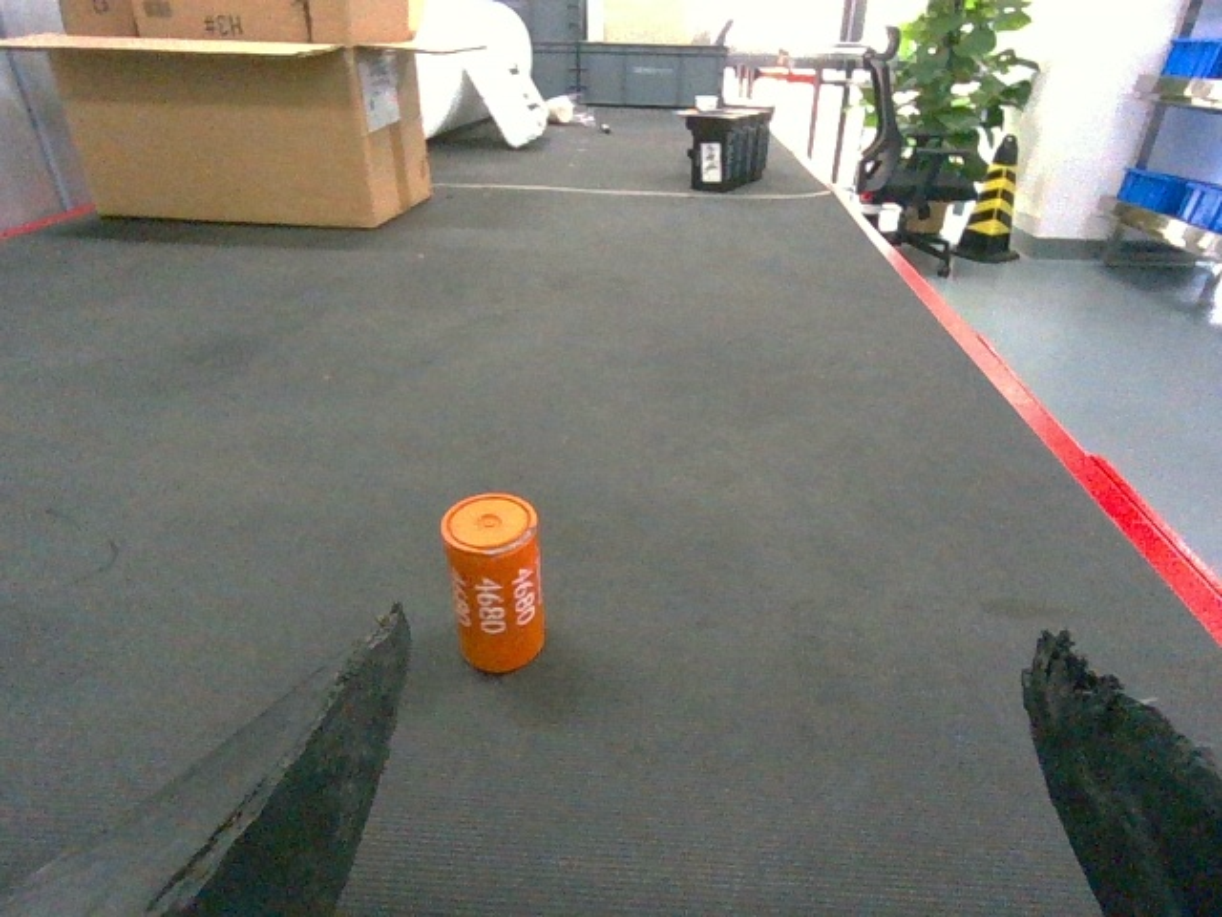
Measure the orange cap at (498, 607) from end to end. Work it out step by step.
Physical span ≈ 9.2 cm
Opposite edges: (484, 493), (507, 673)
Span in pixels = √((507 - 484)² + (673 - 493)²) = 181 px
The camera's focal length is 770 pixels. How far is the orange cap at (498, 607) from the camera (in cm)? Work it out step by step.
Depth = focal length × physical span / span in pixels = 770 × 9.2 / 181 = 39.1 cm
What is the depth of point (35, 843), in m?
0.311
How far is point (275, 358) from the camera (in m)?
0.741
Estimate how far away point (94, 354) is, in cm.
74.1
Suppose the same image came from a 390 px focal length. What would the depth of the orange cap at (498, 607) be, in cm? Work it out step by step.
Depth = focal length × physical span / span in pixels = 390 × 9.2 / 181 = 19.8 cm
